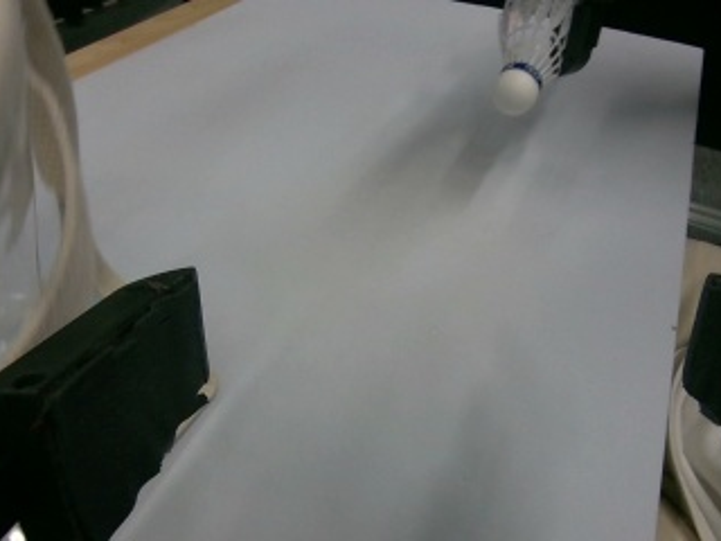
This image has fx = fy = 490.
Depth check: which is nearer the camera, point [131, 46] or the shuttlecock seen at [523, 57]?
shuttlecock seen at [523, 57]

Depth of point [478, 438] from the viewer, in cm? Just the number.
20.9

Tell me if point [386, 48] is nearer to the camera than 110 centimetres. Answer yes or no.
Yes

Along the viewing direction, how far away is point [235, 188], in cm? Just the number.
33.5

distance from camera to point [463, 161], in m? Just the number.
0.353

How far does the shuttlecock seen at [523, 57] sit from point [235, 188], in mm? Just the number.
199

